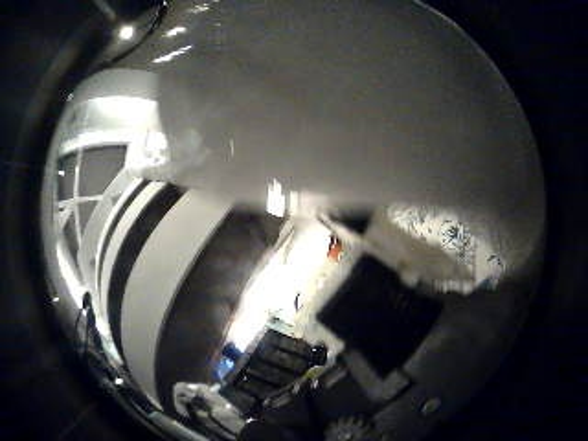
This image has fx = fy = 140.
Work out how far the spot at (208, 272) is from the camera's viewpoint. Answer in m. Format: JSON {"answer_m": 1.75}
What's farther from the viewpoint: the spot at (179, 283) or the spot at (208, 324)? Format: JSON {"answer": "spot at (208, 324)"}
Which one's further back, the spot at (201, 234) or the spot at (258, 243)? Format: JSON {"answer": "spot at (258, 243)"}
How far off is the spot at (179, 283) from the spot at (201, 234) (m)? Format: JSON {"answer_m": 0.72}
